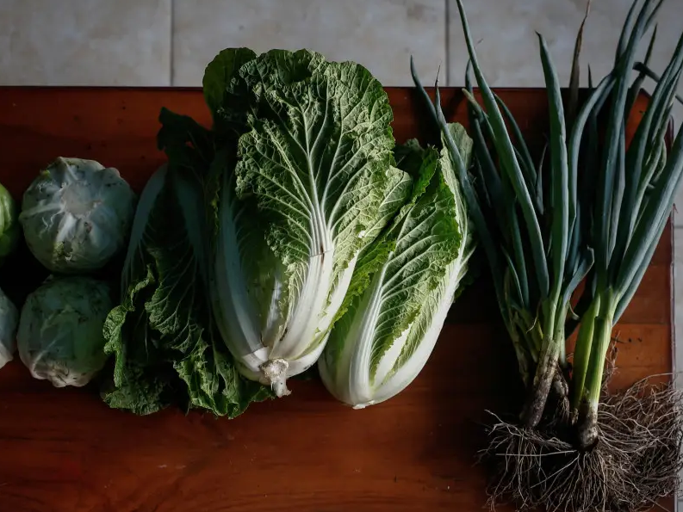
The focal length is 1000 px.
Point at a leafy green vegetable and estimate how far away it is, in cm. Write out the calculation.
Position in the image: (293, 202)
Edge pixels: (274, 390), (312, 53)
Size in the image = sqrt((312 - 274)**2 + (390 - 53)**2) = 339 px
True size ~ 29.4 cm
Depth = focal length * true size / size in the image = 1000 * 29.4 / 339 = 86.7 cm
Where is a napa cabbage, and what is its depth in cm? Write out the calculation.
Position in the image: (403, 284)
Edge pixels: (354, 406), (464, 132)
Size in the image = sqrt((464 - 354)**2 + (406 - 132)**2) = 295 px
True size ~ 27.3 cm
Depth = focal length * true size / size in the image = 1000 * 27.3 / 295 = 92.5 cm
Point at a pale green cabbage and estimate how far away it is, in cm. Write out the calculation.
Position in the image: (76, 215)
Edge pixels: (46, 267), (104, 168)
Size in the image = sqrt((104 - 46)**2 + (267 - 168)**2) = 115 px
True size ~ 10.7 cm
Depth = focal length * true size / size in the image = 1000 * 10.7 / 115 = 93.0 cm
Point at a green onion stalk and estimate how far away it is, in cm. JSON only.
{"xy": [527, 217], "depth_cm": 93.5}
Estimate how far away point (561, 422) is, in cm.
96.0
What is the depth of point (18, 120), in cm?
101.5
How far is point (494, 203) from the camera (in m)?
0.97
